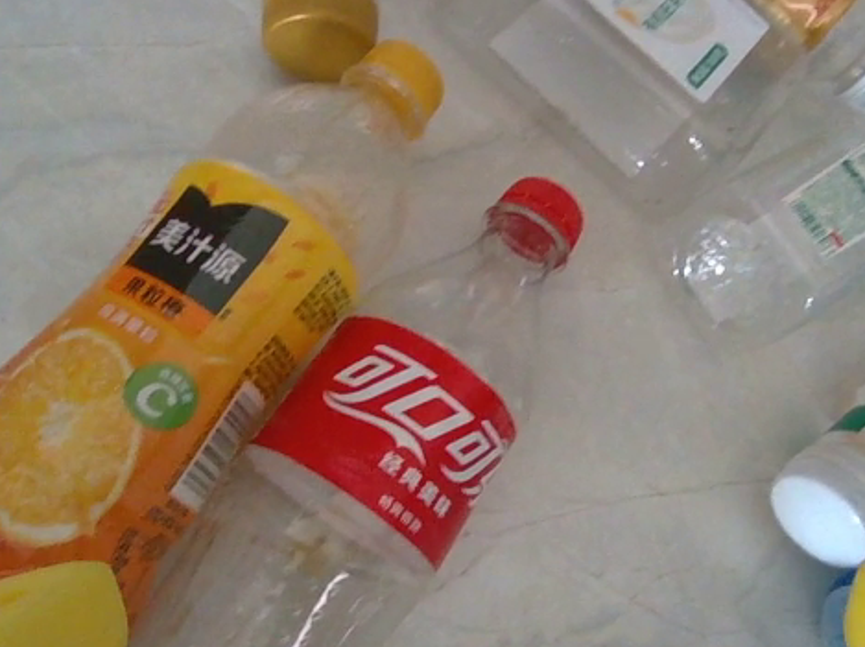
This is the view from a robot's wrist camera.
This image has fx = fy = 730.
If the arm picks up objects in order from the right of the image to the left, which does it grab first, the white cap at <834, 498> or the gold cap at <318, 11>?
the white cap
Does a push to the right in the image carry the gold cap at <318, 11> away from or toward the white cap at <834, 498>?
toward
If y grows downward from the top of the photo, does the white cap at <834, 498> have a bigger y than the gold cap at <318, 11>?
yes
